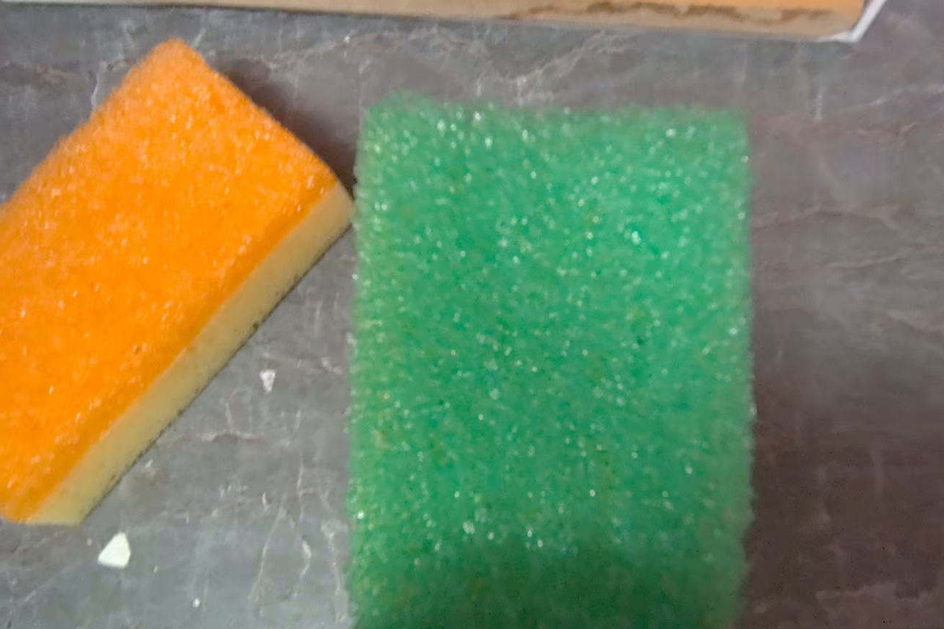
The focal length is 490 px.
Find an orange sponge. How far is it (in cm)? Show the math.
Location: (95, 276)
Endpoints: (12, 197), (205, 385)
Apparent span = √((205 - 12)² + (385 - 197)²) = 269 px
Physical span ≈ 7.1 cm
Depth = focal length × physical span / apparent span = 490 × 7.1 / 269 = 12.9 cm
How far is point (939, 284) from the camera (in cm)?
14.1
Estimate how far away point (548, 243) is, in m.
0.08
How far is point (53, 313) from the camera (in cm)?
12.9
